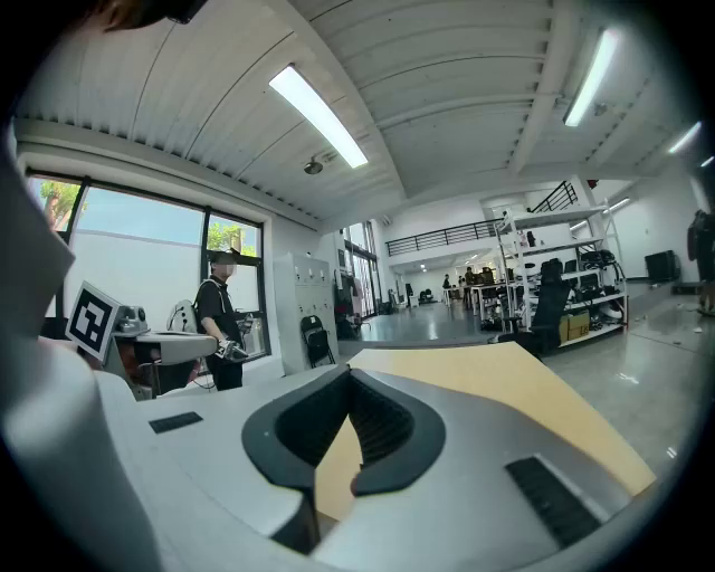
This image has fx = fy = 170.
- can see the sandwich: NO
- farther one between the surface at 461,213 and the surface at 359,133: The surface at 461,213
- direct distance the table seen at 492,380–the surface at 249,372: 8 feet
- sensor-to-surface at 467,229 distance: 13 feet
